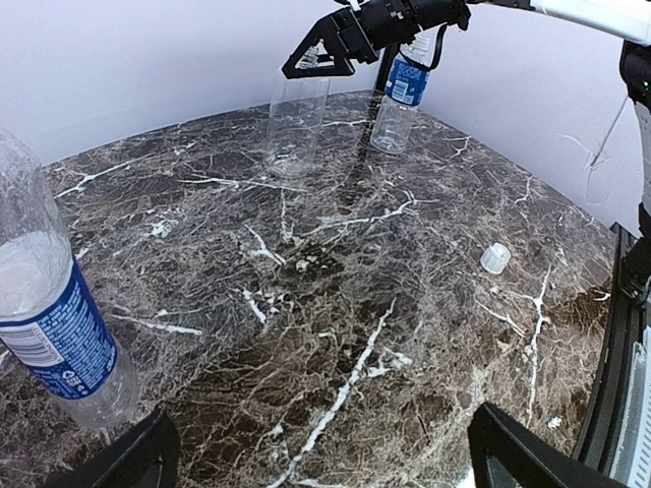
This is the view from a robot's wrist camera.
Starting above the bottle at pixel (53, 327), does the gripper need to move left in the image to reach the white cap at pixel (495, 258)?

no

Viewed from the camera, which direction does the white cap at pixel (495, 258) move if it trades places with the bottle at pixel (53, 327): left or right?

left

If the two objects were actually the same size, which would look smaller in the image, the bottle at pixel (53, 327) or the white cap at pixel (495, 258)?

the white cap

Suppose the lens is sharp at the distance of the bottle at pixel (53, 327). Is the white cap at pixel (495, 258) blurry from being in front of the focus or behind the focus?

behind the focus

